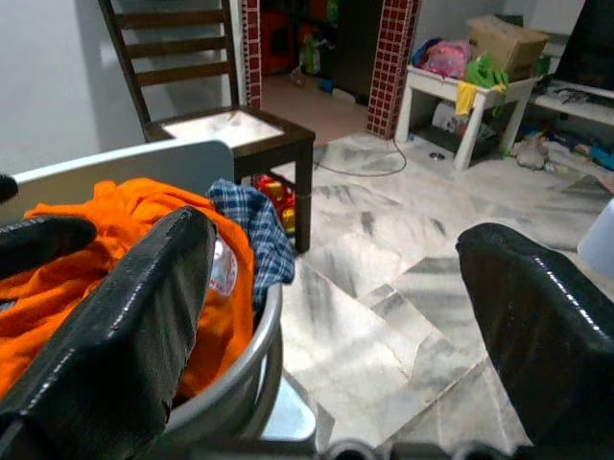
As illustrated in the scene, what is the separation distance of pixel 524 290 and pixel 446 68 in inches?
74.70

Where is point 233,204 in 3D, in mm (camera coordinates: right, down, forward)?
(-89, -28, 463)

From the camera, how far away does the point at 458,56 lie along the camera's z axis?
1680mm

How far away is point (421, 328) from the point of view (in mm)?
1083

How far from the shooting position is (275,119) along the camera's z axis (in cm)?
121.4

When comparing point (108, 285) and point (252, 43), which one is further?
point (252, 43)

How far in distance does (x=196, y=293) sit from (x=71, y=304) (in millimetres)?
294

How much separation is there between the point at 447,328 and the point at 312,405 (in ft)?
1.456

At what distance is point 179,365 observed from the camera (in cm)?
8.0

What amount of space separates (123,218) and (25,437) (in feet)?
1.084

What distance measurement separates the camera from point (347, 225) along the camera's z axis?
1.446m

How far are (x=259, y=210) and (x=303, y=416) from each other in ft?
1.102

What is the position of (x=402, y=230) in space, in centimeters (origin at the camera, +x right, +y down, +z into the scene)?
(34.8, 0.9, 142.9)

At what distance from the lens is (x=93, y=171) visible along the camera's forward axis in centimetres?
50.8

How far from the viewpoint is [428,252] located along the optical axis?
1.336 metres

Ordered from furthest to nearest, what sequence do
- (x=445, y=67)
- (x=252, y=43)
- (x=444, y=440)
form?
(x=445, y=67) > (x=252, y=43) > (x=444, y=440)

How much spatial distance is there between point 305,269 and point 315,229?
0.702ft

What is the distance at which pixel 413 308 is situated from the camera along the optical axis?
3.733 ft

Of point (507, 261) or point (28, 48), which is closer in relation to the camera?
point (507, 261)

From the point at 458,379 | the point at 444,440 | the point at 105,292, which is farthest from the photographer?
the point at 458,379

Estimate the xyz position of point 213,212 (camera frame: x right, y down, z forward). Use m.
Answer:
(-0.107, -0.018, 0.439)

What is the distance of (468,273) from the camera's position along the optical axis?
99 millimetres
